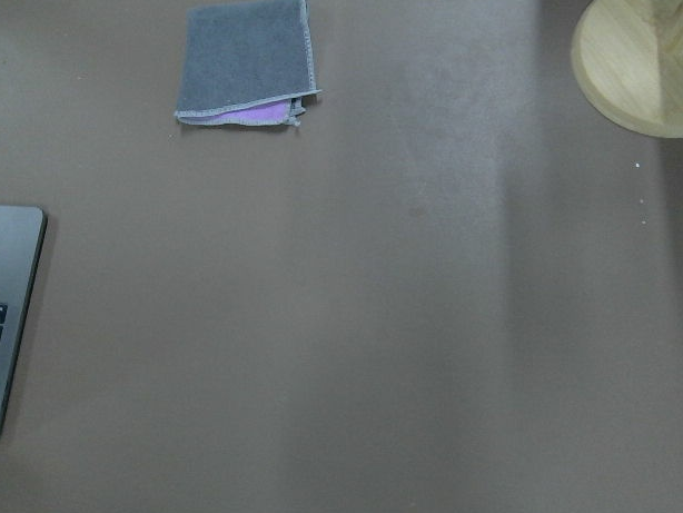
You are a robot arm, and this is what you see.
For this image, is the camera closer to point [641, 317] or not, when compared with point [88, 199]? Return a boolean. True
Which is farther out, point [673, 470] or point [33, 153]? Point [33, 153].
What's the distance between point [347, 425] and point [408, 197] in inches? About 7.5 in.
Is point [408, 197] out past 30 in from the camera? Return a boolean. False
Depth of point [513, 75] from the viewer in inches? About 17.2 in.
